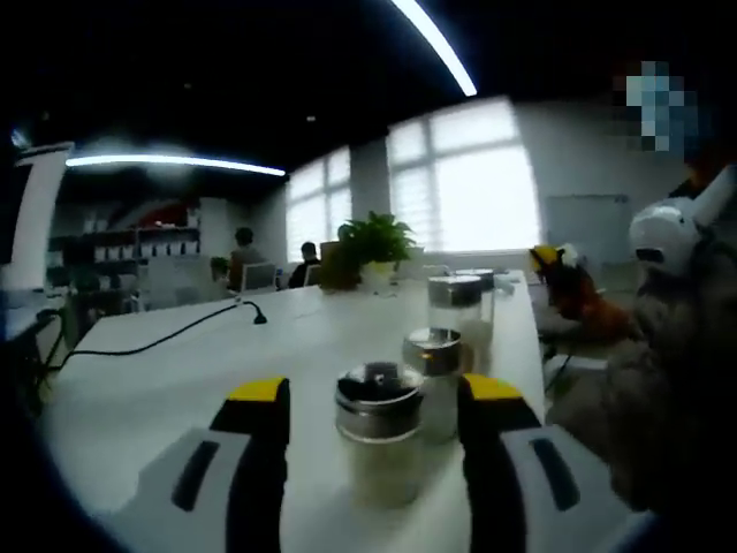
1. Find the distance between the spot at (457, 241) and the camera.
Close to 2527mm.
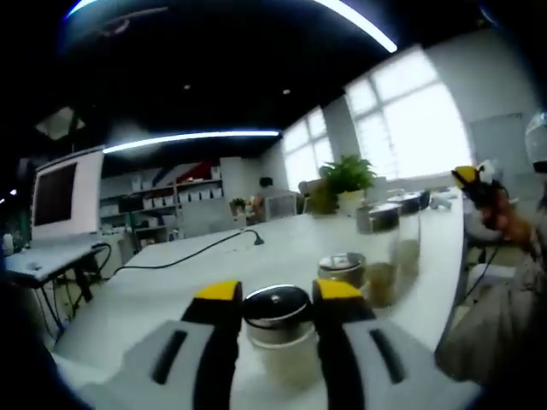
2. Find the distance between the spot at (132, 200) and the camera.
Close to 2854mm.
